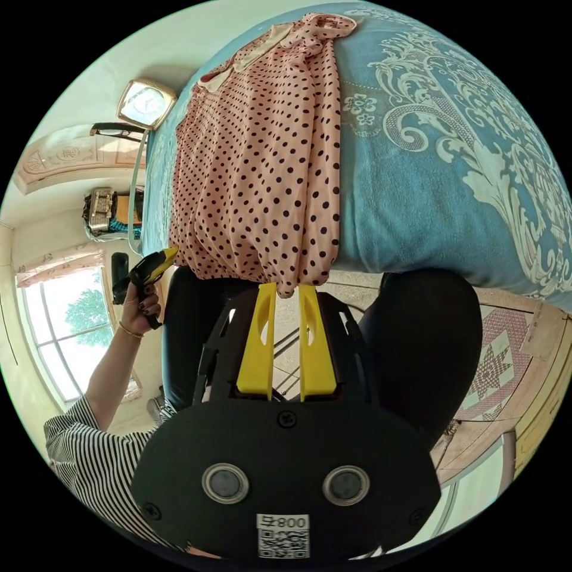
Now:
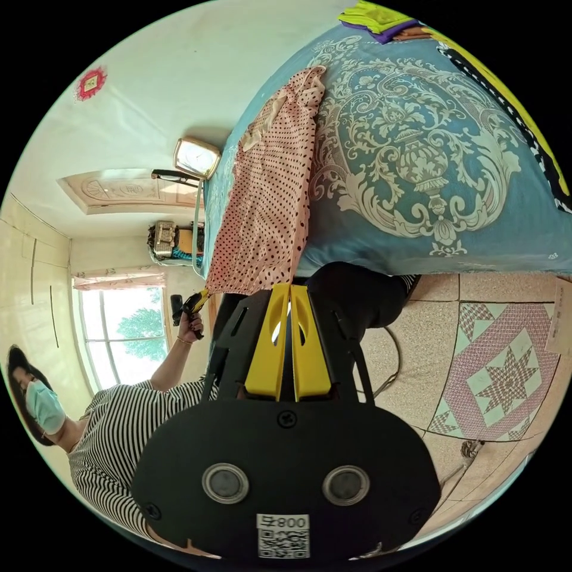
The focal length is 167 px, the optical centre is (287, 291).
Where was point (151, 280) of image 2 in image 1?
[88, 261]
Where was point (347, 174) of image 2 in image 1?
[475, 141]
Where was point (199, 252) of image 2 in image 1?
[139, 221]
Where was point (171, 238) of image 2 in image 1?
[108, 207]
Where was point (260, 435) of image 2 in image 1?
on the gripper
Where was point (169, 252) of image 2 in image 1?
[106, 224]
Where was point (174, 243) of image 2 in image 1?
[112, 214]
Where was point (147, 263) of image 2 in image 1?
[83, 240]
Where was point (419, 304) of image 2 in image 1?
hidden
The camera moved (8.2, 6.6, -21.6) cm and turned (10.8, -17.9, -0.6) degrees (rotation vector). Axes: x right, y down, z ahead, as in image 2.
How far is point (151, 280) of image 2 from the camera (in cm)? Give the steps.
Match in image 1: (88, 261)
Lens distortion: too large to triangulate
Depth by eye ≈ 279.8 cm
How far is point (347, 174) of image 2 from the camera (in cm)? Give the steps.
Match in image 1: (475, 141)
Lens distortion: too large to triangulate
Depth by eye ≈ 23.0 cm
